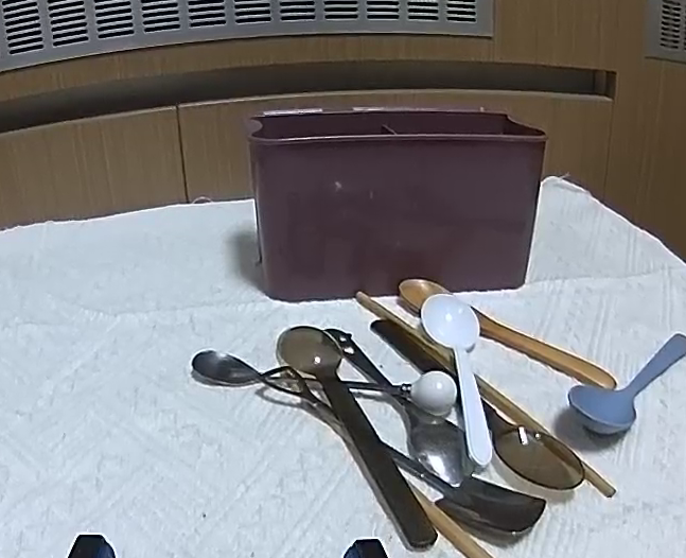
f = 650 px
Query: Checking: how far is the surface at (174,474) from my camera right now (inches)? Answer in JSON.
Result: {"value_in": 10.5}
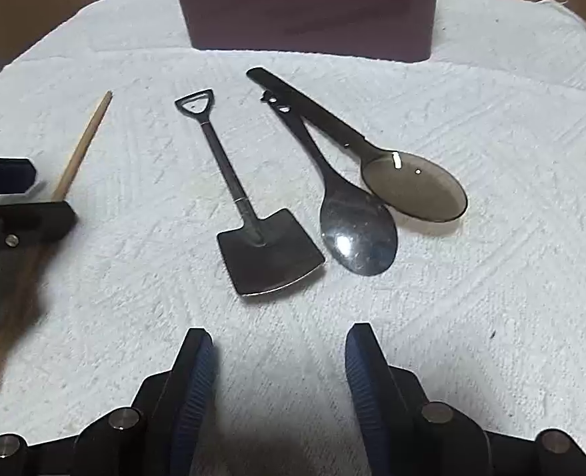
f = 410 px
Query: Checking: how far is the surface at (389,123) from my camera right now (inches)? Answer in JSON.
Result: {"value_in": 7.7}
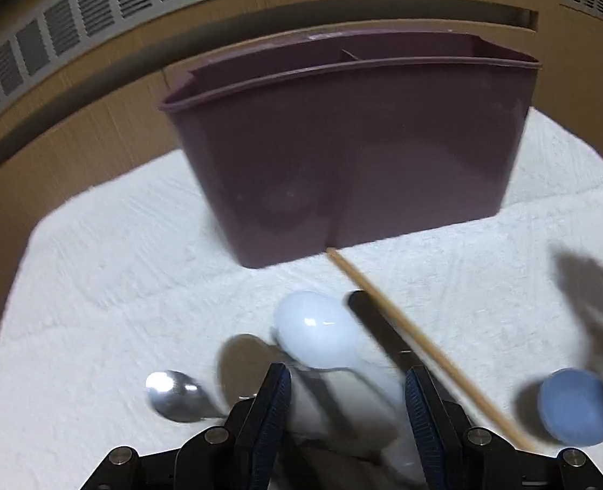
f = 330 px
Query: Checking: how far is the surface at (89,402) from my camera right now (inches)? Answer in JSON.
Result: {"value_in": 5.9}
